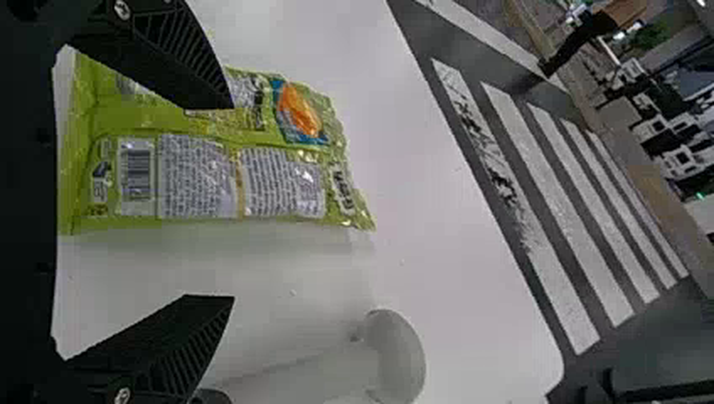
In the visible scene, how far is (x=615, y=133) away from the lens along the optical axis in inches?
236.06

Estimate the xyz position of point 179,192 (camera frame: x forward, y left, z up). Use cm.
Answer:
(24.2, 12.2, 0.5)

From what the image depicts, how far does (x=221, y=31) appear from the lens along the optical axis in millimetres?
404

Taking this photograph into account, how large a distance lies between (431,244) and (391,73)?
1.021ft

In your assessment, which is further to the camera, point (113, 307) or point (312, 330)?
point (312, 330)

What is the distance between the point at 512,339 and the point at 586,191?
12.768ft

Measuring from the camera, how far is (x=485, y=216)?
554mm

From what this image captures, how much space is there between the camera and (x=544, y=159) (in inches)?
132.32

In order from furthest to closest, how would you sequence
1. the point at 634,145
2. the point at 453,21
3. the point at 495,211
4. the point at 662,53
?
the point at 662,53
the point at 634,145
the point at 453,21
the point at 495,211

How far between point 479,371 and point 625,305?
10.408 feet

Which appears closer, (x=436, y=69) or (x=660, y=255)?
(x=436, y=69)

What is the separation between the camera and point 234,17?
0.431m

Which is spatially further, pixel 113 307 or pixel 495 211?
pixel 495 211

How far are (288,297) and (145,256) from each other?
0.108 meters

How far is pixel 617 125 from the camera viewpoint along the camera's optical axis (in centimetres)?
564.6

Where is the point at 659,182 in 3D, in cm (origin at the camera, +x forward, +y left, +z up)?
(609.0, -498.0, 29.9)

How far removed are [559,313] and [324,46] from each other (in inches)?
86.55

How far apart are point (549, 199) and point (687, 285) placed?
9.817ft

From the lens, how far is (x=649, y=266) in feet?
12.351

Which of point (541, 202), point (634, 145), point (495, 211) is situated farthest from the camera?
point (634, 145)

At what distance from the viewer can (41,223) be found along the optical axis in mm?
102

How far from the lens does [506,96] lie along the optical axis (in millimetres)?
3599

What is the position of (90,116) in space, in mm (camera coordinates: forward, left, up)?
(235, 177, 54)
